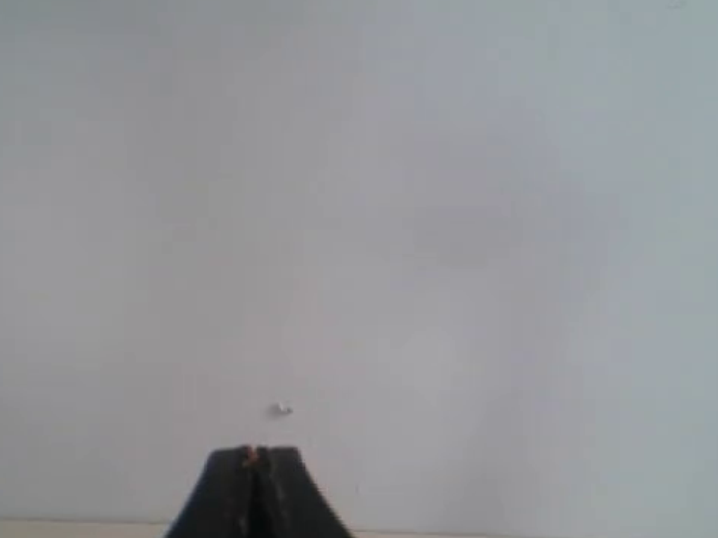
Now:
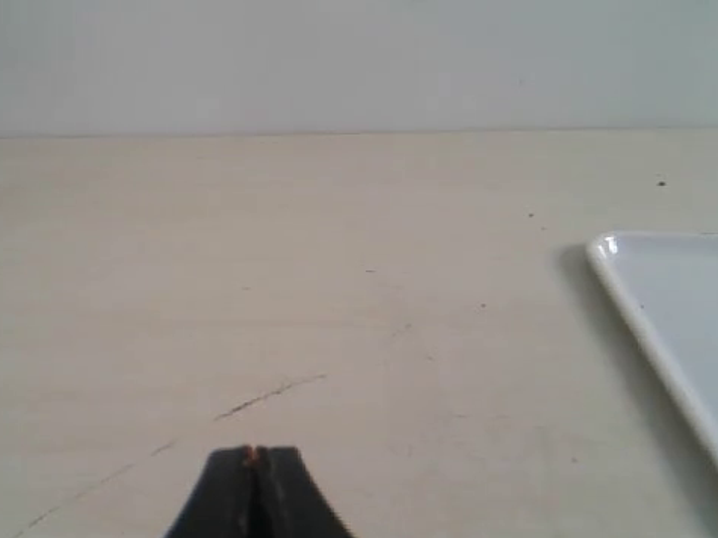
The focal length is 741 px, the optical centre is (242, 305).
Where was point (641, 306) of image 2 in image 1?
out of view
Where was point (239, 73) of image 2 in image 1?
[103, 476]
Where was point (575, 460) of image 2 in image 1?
out of view
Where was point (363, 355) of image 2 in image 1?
out of view
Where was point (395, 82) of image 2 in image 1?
hidden
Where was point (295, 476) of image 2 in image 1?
on the gripper
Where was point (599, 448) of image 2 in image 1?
out of view
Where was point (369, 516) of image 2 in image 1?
out of view
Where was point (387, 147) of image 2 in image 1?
out of view
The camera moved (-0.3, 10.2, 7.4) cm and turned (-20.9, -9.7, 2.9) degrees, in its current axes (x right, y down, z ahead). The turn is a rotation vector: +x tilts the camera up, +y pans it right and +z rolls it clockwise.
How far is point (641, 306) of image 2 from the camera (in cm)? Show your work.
Match in image 1: out of view, so can't triangulate
Depth by eye ≈ 44.7 cm
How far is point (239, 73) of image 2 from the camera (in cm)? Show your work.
Match in image 1: (103, 476)
Lens distortion: small
Corrected for the turn = (103, 476) rotated by (20.9, 9.7, -2.9) degrees = (234, 204)
Parallax in y = 204 - 73 = 131 px
Pixels from centre = 204 - 305 = -101 px
Depth = (focal length × move down - pixels from centre × move ahead) / parallax = (741 × 10.2 - (-101) × 7.4) / 131 = (7558.2 - (-747.4)) / 131 = 8305.6 / 131 = 63.4 cm
